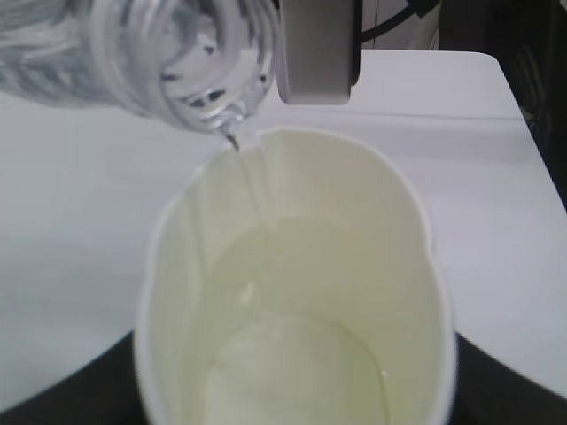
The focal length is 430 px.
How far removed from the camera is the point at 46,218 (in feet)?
0.991

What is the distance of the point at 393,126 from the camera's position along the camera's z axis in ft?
1.249

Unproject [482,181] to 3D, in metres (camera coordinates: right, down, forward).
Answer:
(0.142, -0.011, 0.313)

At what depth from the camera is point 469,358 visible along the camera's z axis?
8.0 cm

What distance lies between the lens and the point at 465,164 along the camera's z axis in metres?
0.331

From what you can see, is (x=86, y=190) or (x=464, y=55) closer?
(x=86, y=190)

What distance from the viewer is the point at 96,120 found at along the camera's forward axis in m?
0.412

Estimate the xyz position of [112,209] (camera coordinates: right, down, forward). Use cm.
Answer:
(-12.0, 0.8, 30.7)

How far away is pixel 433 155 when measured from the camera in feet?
1.123

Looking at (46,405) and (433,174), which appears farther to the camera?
(433,174)

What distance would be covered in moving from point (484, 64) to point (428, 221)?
0.939 ft

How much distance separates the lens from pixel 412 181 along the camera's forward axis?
1.039 feet

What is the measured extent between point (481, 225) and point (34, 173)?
1.088 feet

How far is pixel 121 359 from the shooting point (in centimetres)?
8.0

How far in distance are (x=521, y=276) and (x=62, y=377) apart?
0.244 m

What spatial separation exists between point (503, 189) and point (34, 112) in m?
0.425

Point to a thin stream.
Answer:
(252, 189)

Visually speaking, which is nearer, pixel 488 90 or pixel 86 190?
pixel 86 190
